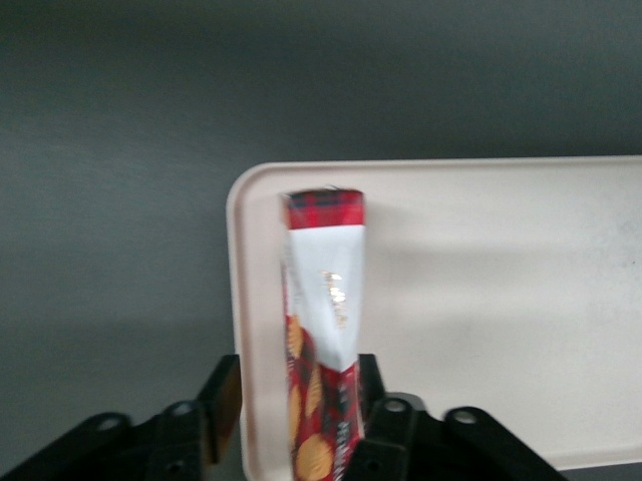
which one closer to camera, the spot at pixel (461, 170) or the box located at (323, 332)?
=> the box located at (323, 332)
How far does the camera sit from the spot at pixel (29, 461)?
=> 93 mm
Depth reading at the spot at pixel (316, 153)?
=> 295 mm
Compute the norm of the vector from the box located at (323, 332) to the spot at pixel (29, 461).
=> 117 mm
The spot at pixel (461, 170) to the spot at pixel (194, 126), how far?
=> 208 mm
